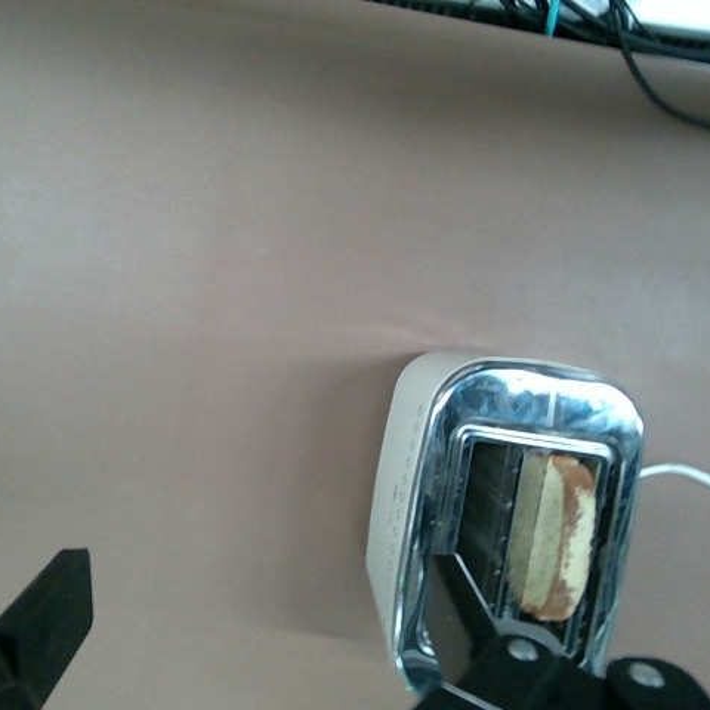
**Question:** What's the distance from the claw tips to the bread?
**Answer:** 28.4 centimeters.

